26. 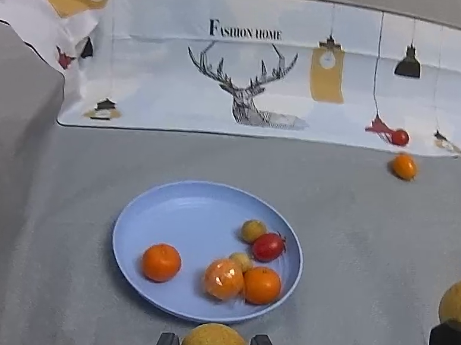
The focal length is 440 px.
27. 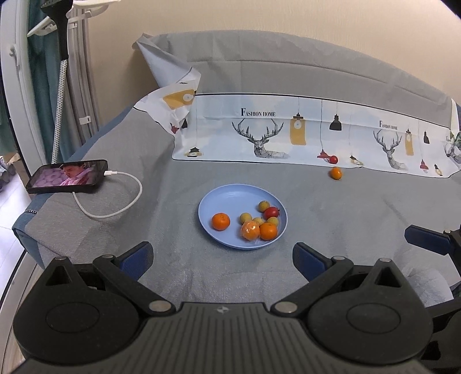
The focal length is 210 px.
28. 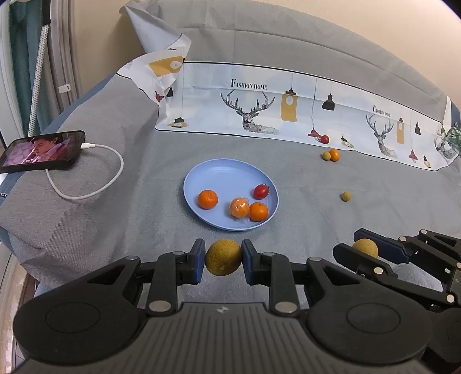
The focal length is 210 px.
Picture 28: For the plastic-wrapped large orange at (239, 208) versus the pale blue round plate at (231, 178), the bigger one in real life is the pale blue round plate.
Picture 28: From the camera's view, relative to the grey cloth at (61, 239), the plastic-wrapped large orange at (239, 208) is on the right.
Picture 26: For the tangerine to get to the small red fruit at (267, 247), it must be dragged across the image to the right.
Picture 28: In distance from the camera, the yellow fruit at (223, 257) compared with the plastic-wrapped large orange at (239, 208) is closer.
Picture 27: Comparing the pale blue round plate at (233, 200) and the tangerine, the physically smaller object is the tangerine.
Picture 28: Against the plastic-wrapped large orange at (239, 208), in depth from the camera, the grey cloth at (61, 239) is closer.
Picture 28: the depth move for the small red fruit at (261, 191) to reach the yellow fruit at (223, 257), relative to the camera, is closer
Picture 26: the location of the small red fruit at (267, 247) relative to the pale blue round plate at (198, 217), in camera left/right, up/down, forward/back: 7.3 centimetres right, 3.2 centimetres down and 3.6 centimetres back
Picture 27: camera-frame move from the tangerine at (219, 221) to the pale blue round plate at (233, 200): 2.9 centimetres right, 3.8 centimetres up and 8.1 centimetres forward
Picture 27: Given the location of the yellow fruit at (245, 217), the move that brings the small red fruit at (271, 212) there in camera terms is 5.9 centimetres left, 0.9 centimetres down and 1.7 centimetres back.
